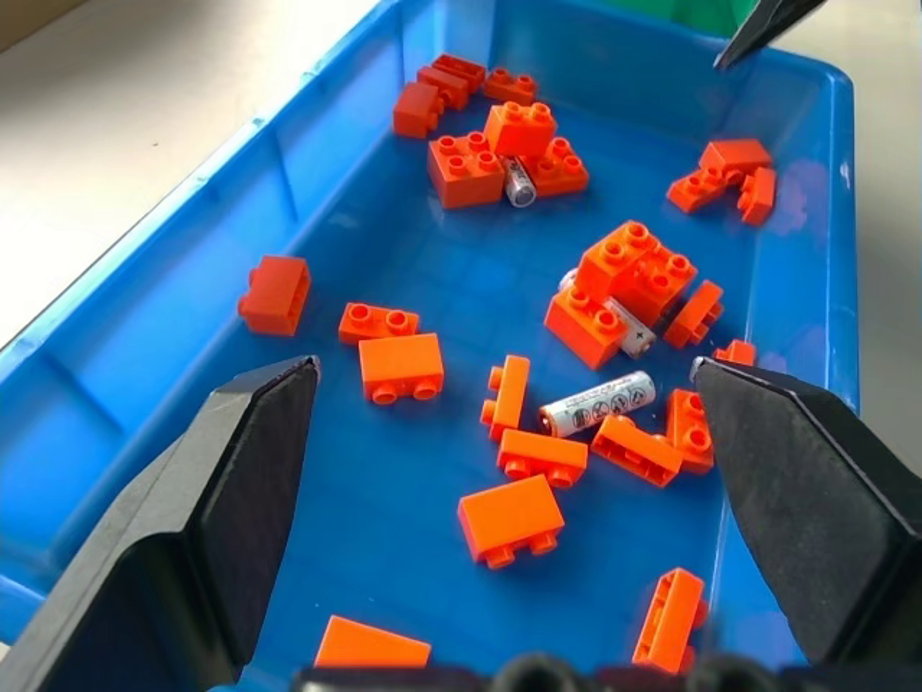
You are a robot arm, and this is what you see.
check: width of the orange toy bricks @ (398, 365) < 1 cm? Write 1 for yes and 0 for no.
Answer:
0
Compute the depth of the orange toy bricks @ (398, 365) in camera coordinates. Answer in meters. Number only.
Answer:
0.209
